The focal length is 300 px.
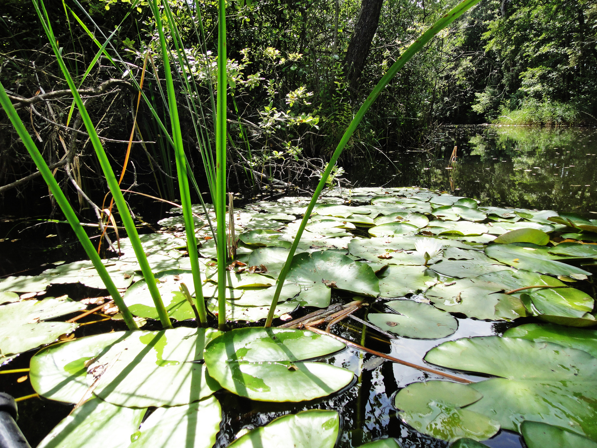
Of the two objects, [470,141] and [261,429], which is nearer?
[261,429]

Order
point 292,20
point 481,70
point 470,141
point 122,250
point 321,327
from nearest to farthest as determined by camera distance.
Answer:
point 321,327 → point 122,250 → point 292,20 → point 470,141 → point 481,70

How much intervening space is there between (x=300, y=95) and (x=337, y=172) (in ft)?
2.36

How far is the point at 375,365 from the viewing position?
1.95ft

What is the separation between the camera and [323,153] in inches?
141

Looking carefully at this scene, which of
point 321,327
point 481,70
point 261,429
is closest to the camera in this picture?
point 261,429

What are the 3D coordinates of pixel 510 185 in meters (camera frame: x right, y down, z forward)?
(1.64, -0.30, 2.31)

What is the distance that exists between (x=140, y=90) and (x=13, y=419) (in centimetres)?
58

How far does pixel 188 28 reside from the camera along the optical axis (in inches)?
107

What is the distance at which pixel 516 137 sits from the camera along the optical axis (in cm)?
668

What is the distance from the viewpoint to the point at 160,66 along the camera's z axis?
2.22 meters

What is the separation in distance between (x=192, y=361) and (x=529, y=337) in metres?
0.70

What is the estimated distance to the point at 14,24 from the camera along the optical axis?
1980 mm

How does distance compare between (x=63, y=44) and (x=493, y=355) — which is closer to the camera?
(x=493, y=355)

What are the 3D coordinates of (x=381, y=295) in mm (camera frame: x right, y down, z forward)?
(230, 199, 826)

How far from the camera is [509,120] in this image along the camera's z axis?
12.3m

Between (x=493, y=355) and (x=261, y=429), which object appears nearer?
(x=261, y=429)

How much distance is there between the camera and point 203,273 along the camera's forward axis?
3.17 ft

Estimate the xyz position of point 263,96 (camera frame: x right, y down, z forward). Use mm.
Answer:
(-406, -1462, 3424)

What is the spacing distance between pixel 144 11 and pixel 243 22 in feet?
3.91

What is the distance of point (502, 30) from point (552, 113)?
4.82m

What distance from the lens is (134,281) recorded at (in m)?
0.94

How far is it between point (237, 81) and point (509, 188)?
6.96ft
